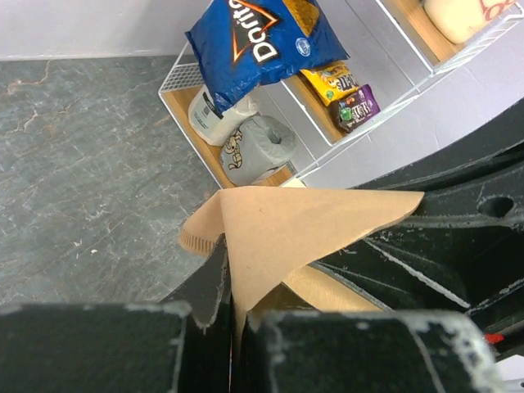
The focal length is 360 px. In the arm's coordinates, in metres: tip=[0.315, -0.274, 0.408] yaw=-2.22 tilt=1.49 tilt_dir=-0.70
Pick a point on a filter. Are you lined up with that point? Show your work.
Filter: pixel (296, 230)
Where the gripper would land if lowered vertically: (234, 241)
Offset right in the picture ≈ 0.002 m
Offset up in the picture ≈ -0.012 m, after correcting for the viewing angle (in raw pixels, the point is above the landing spot)
Picture right, in the arm's axes = (cos(yaw), sin(yaw)) = (cos(-2.22), sin(-2.22)) = (-0.605, -0.797)
Picture up, in the arm's axes = (-sin(yaw), cos(yaw)) = (0.797, -0.605)
Move = offset right × picture right + offset up × picture up = 0.002 × (-0.605, -0.797) + (-0.012) × (0.797, -0.605) = (-0.011, 0.006) m
New position = tip + move = (0.315, -0.274) + (-0.011, 0.006) = (0.304, -0.268) m
Length of the move = √((-0.011)² + 0.006²) = 0.013 m
Lined up (within 0.02 m)? 0.013 < 0.02, so yes
